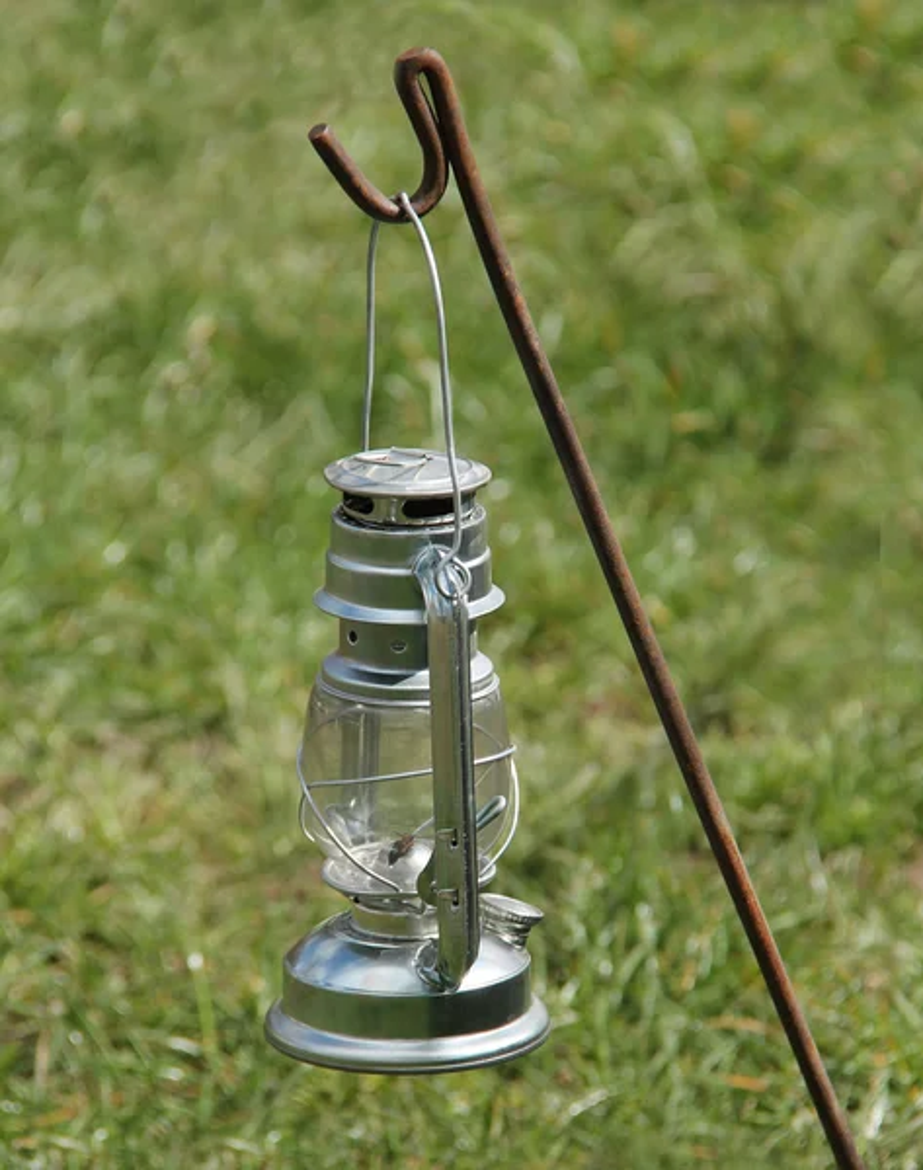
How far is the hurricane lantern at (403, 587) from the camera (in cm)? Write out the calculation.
Opposite edges: (409, 201), (315, 1065)
Actual size ≈ 33.4 cm
Size in pixels = √((409 − 315)² + (1065 − 201)²) = 869 px
Focal length ≈ 7300 px
Distance from the camera = focal length × actual size ÷ size in pixels = 7300 × 33.4 ÷ 869 = 280.6 cm
